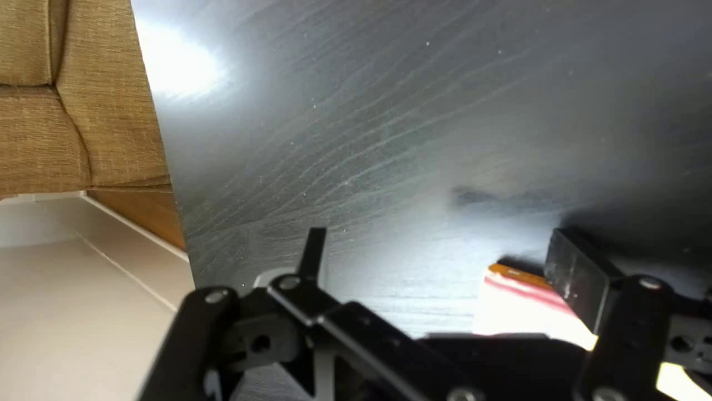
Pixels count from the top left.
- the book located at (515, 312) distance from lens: 0.171 meters
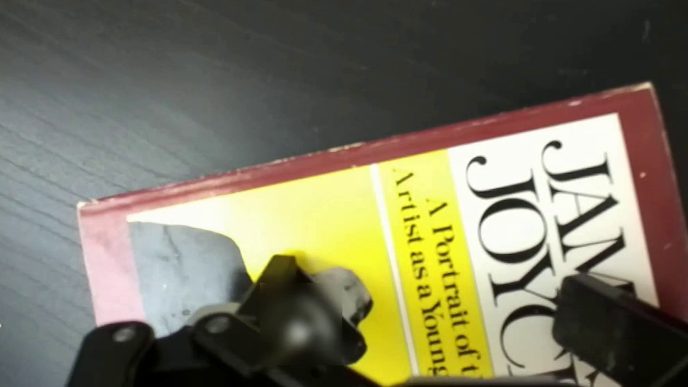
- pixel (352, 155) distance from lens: 0.154 meters
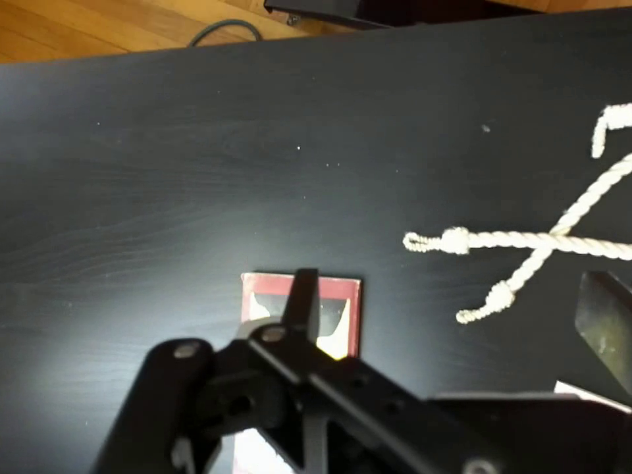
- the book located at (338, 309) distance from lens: 0.430 meters
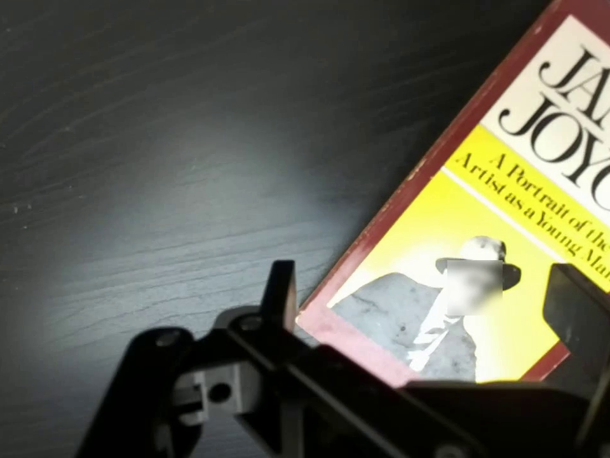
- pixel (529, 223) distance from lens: 0.191 meters
